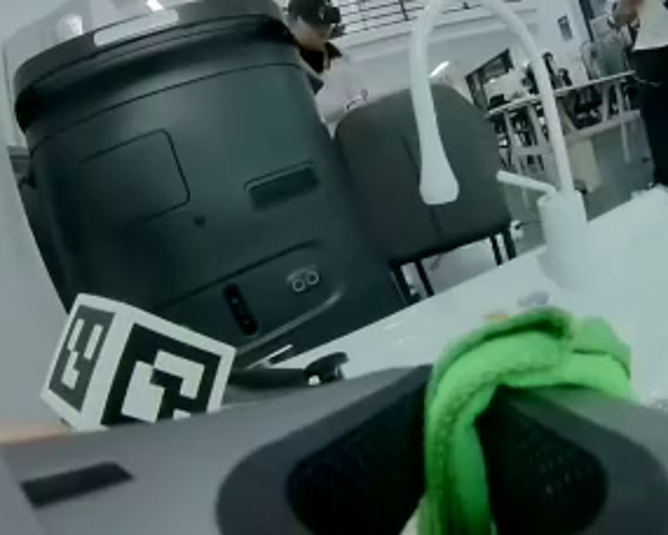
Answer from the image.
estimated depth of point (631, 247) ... 362 millimetres
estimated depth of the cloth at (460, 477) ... 96 millimetres
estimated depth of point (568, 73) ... 4153 millimetres
